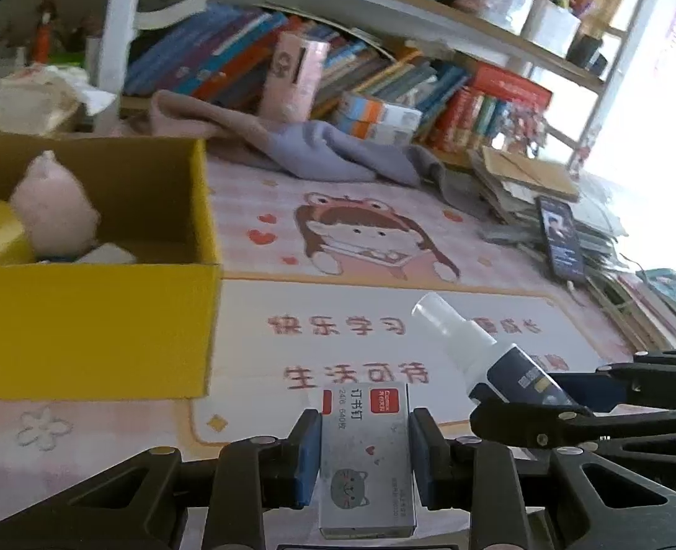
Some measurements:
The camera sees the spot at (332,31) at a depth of 29.8in.
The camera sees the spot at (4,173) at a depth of 14.1in.
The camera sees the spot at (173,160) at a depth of 16.5in.
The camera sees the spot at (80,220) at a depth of 14.2in.
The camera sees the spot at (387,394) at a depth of 5.3in.
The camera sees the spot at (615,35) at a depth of 30.9in.
